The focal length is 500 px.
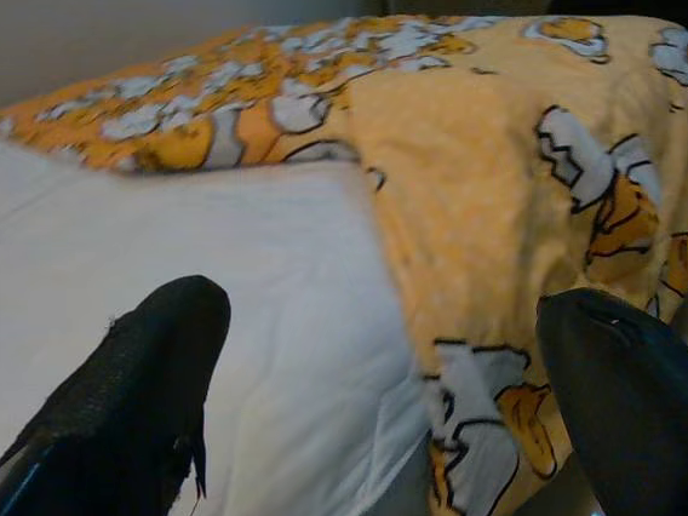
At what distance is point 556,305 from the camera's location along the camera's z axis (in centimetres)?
9.6

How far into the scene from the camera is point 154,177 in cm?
70.8

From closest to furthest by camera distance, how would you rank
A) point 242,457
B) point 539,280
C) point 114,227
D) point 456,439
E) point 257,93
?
point 242,457 < point 456,439 < point 539,280 < point 114,227 < point 257,93

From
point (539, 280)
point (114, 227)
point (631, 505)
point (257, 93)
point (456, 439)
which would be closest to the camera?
point (631, 505)

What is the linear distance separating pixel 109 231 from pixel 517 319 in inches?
18.88

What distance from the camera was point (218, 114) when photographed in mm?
702

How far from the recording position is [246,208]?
0.589m

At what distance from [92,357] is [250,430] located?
1.011 ft

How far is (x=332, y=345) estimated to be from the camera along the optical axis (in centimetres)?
41.0

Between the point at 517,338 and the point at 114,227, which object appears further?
the point at 114,227

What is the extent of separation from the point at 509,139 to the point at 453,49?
48.3cm

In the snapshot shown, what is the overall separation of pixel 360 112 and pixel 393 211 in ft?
0.536

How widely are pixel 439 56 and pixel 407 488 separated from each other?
73.1 cm

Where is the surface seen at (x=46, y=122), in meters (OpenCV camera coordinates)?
(-0.607, -0.276, 1.011)

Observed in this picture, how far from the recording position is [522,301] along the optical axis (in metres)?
0.482

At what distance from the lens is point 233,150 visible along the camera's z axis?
2.207 ft

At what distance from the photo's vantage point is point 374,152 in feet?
1.761

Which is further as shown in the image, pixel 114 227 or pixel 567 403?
pixel 114 227

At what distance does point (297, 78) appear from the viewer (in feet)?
2.883

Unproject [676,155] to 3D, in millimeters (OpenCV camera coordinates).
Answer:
(510, -157, 760)

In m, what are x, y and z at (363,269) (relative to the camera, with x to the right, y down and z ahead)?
(0.019, 0.011, 0.471)

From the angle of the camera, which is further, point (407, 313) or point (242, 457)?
point (407, 313)

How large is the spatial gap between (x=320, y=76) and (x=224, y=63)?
1.270ft
